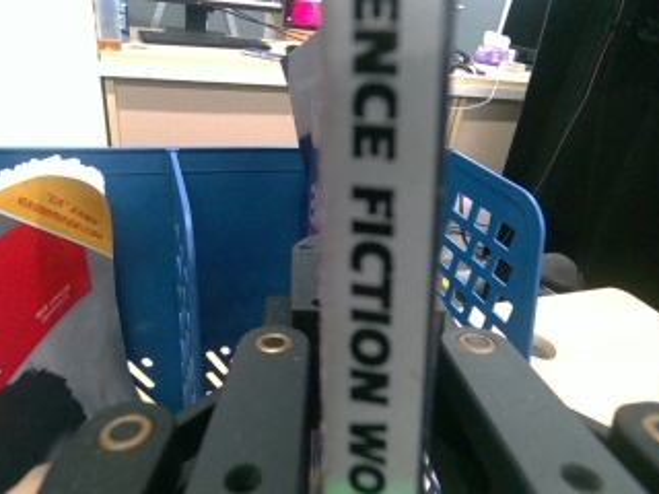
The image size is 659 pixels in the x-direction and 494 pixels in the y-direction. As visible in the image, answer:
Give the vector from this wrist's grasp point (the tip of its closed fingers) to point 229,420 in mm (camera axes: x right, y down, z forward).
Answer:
(-16, 16, -57)

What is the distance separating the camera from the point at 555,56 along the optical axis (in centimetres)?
136.9

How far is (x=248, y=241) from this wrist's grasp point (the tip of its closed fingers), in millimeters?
151

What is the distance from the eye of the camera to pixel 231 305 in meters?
0.273

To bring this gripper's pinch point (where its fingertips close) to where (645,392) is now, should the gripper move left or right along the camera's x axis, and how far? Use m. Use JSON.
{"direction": "right", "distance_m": 0.352}

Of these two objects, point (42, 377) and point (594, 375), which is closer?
point (42, 377)

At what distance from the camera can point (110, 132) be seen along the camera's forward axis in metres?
1.281

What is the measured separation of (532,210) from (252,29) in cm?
182.0

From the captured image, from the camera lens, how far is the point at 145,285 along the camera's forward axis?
24.3 cm

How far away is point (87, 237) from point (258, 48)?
1.510 metres

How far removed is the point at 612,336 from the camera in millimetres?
605

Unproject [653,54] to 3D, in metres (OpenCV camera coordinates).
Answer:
(0.950, -0.567, 1.361)

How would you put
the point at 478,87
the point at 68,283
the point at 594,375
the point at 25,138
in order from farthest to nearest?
the point at 478,87
the point at 25,138
the point at 594,375
the point at 68,283

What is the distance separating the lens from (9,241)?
0.152 metres

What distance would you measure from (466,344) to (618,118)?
167.7 centimetres

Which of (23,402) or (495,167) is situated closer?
(23,402)

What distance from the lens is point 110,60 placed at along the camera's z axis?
46.28 inches

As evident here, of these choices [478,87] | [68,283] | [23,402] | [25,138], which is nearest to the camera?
[23,402]

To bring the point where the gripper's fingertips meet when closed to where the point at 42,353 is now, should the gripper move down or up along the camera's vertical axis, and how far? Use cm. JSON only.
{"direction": "down", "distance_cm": 3.7}

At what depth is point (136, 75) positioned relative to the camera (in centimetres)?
120.6

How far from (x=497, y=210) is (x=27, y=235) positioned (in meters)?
0.220

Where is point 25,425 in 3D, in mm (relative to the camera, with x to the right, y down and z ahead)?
(-116, 68, 162)

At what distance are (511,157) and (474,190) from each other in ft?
4.627

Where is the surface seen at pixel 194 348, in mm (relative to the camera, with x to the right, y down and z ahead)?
(-52, 39, 169)

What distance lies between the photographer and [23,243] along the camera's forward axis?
158mm

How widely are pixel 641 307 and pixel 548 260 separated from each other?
44.05 inches
